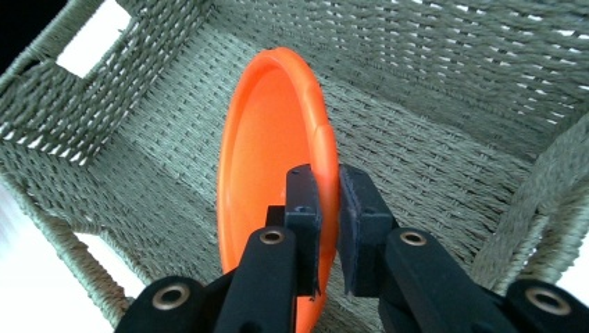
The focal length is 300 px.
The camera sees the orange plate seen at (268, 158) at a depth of 8.1 inches.
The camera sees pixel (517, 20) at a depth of 6.6 inches.
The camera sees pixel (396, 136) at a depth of 10.1 inches.
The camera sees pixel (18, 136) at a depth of 10.9 inches.
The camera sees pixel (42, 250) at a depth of 13.3 inches.
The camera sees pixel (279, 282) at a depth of 2.2 inches.
